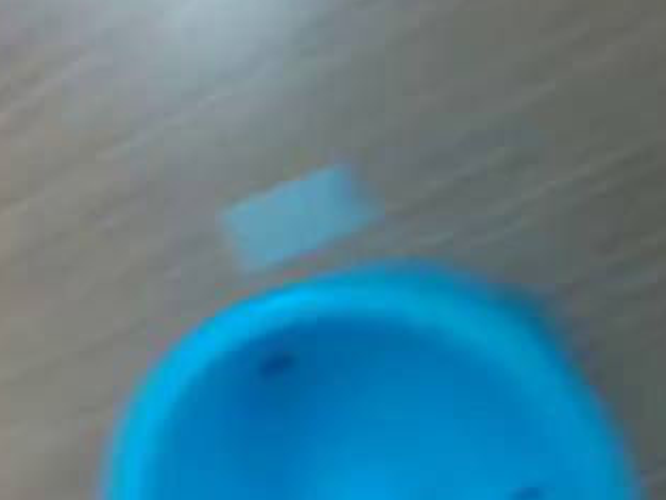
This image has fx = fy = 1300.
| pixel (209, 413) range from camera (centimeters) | 28.6 |
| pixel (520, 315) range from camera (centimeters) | 29.8 |
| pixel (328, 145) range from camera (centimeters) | 30.8 |
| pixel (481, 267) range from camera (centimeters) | 30.7 |
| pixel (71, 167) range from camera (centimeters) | 32.0 |
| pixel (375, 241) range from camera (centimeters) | 31.1 |
